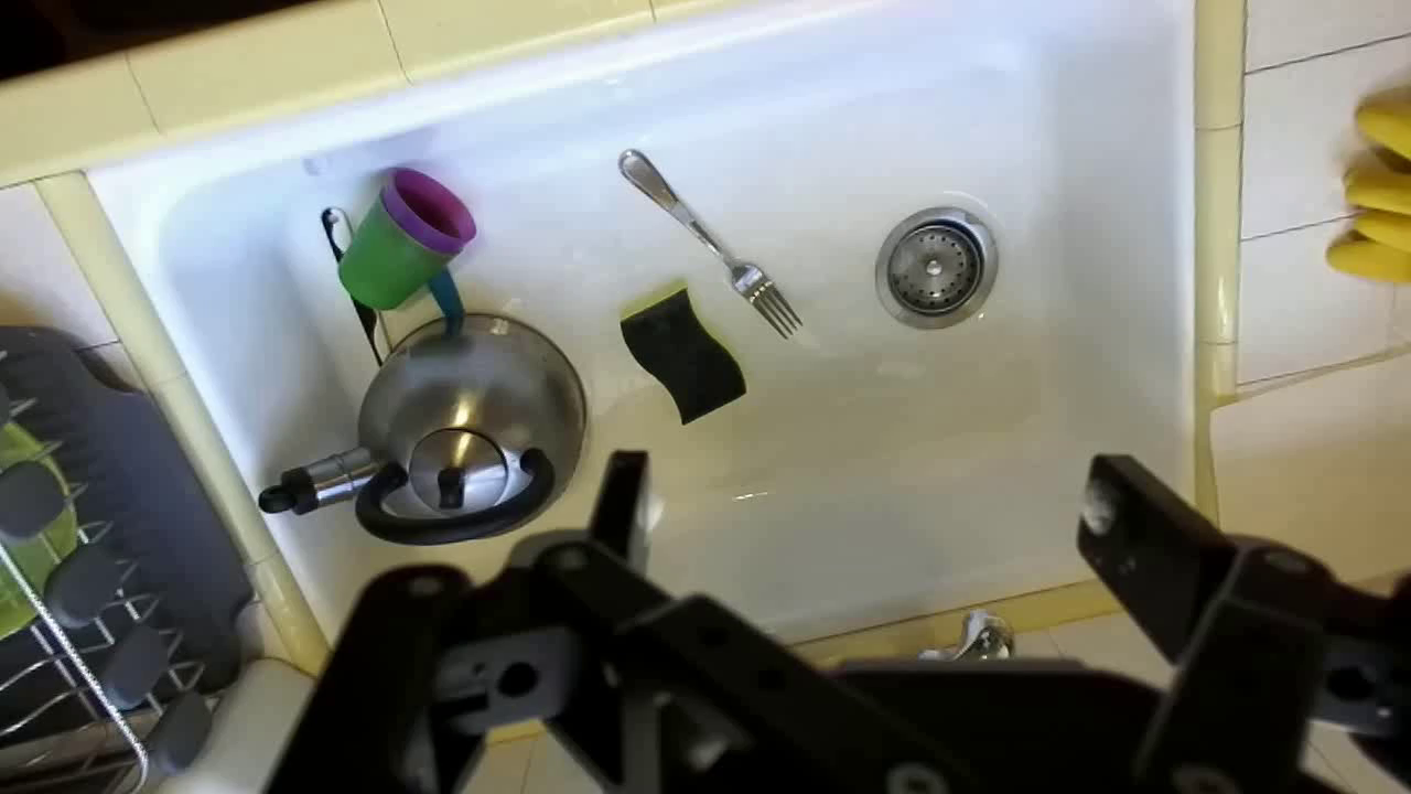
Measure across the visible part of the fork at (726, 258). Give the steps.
Real span ≈ 21.9 cm
Opposite edges: (621, 153), (797, 329)
Span in the image = √((797 − 621)² + (329 − 153)²) = 249 px
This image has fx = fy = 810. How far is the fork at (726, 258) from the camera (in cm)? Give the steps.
Distance = focal length × real span ÷ span in the image = 810 × 21.9 ÷ 249 = 71.2 cm
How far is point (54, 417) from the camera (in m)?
0.54
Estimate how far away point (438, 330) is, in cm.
71.5
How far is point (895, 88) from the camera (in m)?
0.67
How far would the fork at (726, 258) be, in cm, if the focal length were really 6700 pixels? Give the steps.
Distance = focal length × real span ÷ span in the image = 6700 × 21.9 ÷ 249 = 589.3 cm
